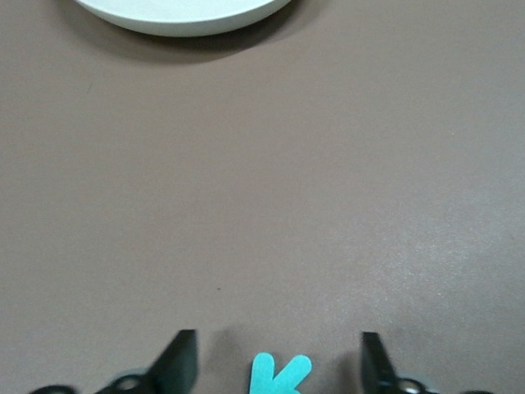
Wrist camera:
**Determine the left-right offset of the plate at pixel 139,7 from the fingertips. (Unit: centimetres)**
My estimate is 10.6 cm to the left.

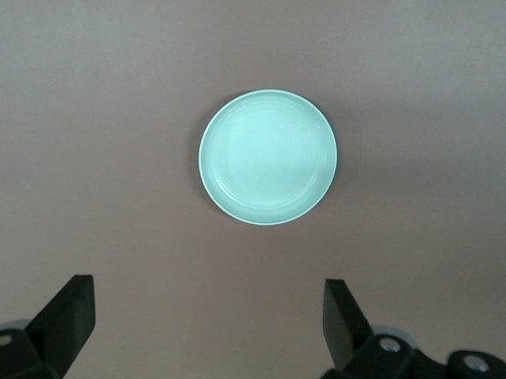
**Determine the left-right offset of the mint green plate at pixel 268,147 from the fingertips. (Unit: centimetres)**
My estimate is 5.9 cm to the right.

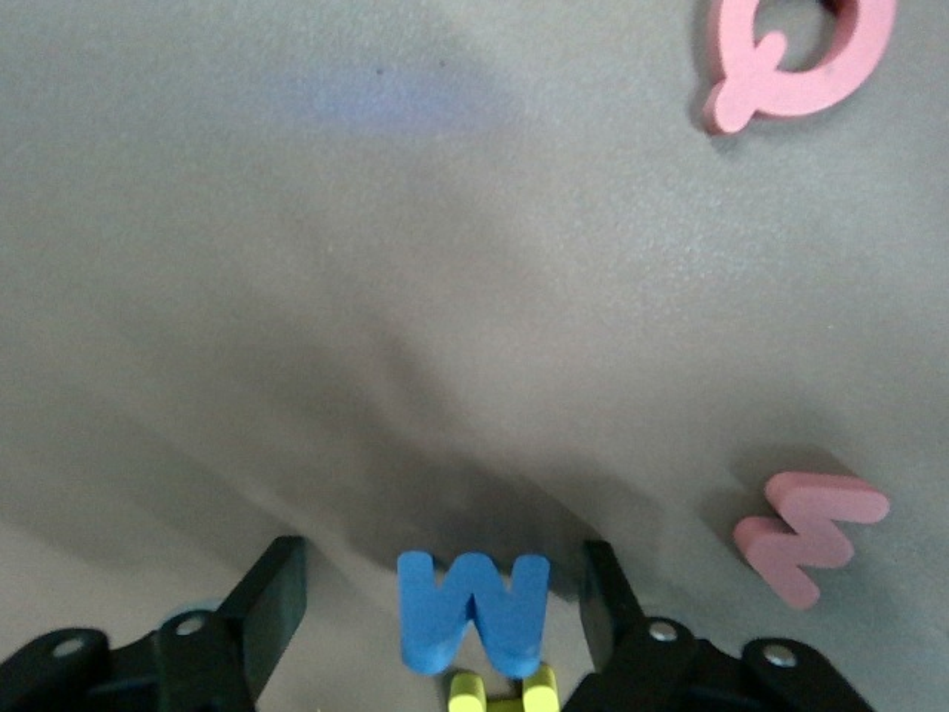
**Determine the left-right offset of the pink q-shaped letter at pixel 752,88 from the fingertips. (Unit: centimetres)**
My estimate is 6.3 cm to the right.

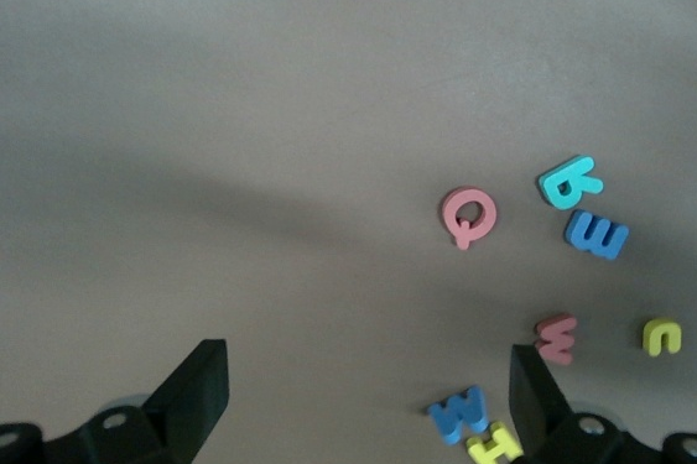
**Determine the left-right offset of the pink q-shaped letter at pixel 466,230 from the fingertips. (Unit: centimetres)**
My estimate is 5.1 cm to the right.

